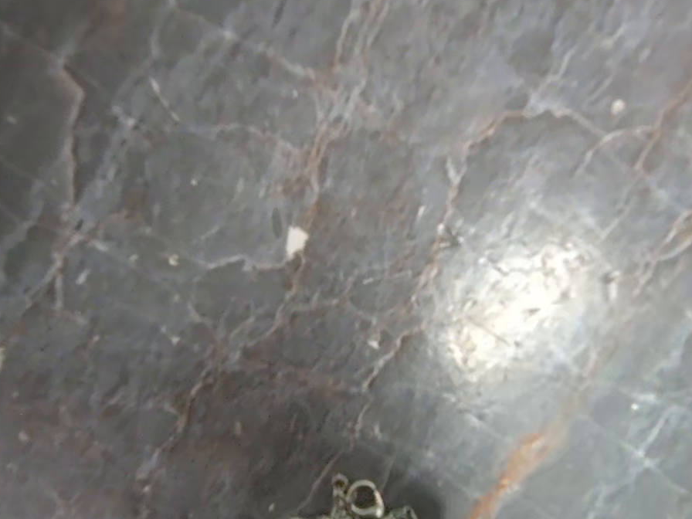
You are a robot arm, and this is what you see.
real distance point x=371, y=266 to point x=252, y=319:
21 mm.
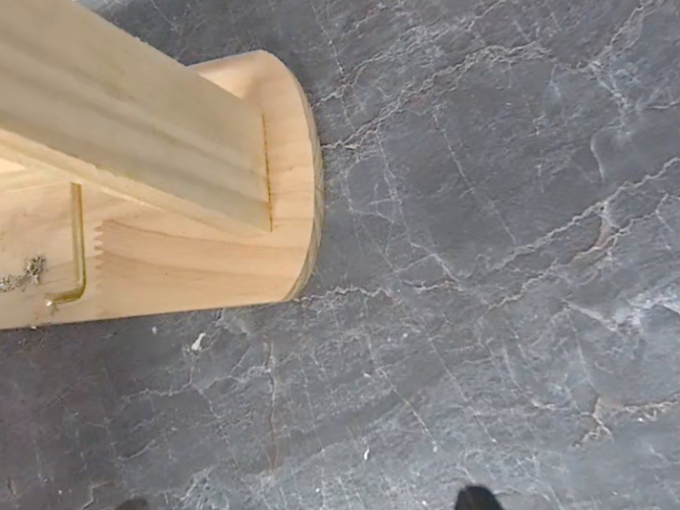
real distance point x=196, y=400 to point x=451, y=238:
113 mm.
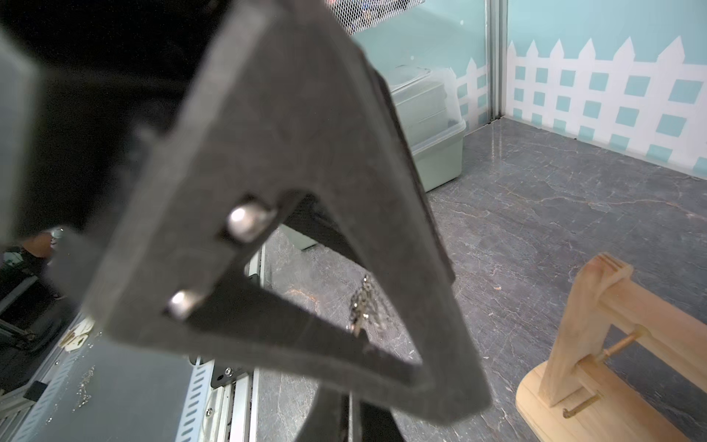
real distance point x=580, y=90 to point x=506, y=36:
225 mm.
